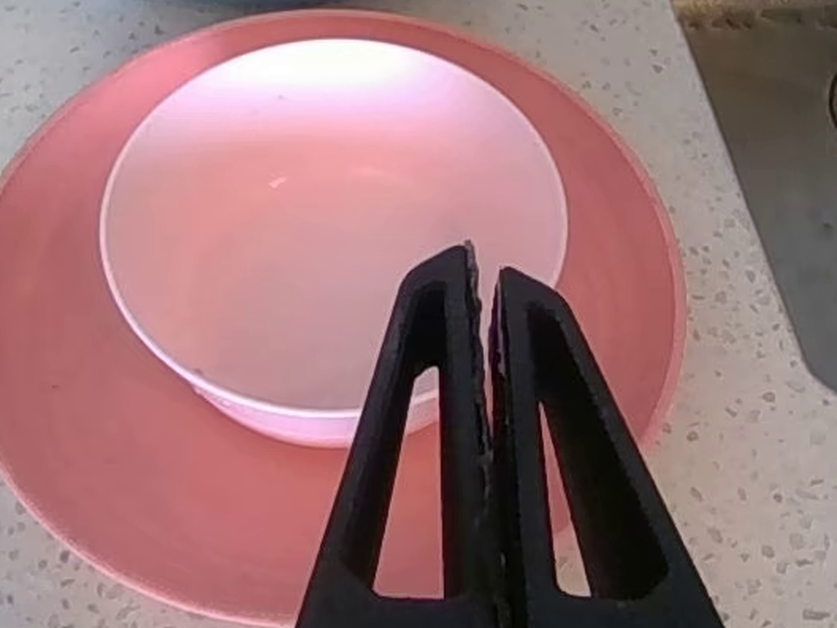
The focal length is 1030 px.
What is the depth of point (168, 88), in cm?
29.8
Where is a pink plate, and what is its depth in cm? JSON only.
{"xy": [189, 501], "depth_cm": 24.5}
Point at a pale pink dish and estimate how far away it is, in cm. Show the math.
Location: (338, 157)
Edges: (155, 351), (490, 87)
Span in the image = √((490 − 155)² + (351 − 87)²) = 427 px
Actual span ≈ 10.8 cm
Depth = focal length × actual span ÷ span in the image = 1030 × 10.8 ÷ 427 = 26.1 cm
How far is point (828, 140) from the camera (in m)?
0.591
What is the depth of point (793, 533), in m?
0.267
